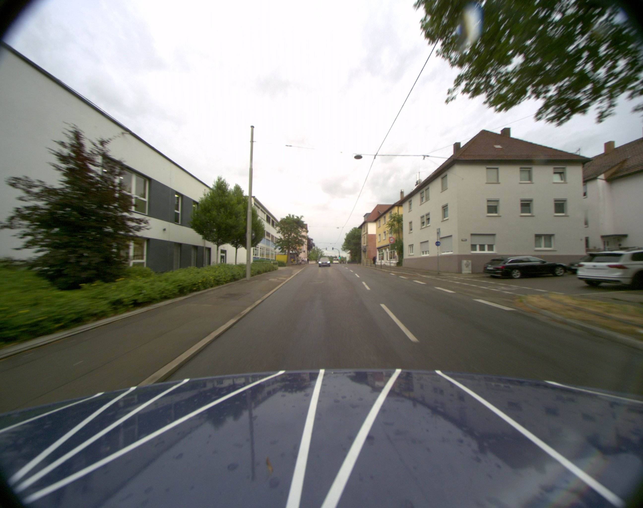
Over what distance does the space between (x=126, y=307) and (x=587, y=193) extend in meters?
37.0

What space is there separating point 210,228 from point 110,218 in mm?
8891

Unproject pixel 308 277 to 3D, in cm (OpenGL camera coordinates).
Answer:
(-109, -159, -1741)

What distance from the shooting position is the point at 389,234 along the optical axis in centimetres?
3786

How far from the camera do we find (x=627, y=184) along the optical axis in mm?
20918

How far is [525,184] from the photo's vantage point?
19063 mm

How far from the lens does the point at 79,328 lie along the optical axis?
4.64 metres

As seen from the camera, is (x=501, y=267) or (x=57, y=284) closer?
(x=57, y=284)

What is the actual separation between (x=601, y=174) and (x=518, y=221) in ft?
41.5

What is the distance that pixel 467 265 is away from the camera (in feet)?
60.2

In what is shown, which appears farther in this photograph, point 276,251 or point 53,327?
point 276,251

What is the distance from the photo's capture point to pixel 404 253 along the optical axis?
31217 mm

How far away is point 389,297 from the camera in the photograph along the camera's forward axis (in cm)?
863

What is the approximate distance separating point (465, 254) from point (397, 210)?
17.1m

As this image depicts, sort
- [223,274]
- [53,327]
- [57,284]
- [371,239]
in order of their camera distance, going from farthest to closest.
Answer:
[371,239]
[223,274]
[57,284]
[53,327]

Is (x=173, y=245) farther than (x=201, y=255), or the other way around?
(x=201, y=255)

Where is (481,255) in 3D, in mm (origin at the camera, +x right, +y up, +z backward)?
(13103, 46, -18654)

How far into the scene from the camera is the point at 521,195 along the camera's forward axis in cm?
1899

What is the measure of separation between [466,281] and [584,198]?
21.3 m

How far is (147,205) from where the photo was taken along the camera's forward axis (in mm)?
15416

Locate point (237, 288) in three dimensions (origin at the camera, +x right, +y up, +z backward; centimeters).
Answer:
(-415, -155, -1101)

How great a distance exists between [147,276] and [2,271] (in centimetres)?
412

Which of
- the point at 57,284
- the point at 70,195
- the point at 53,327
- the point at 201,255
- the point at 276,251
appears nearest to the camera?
the point at 53,327
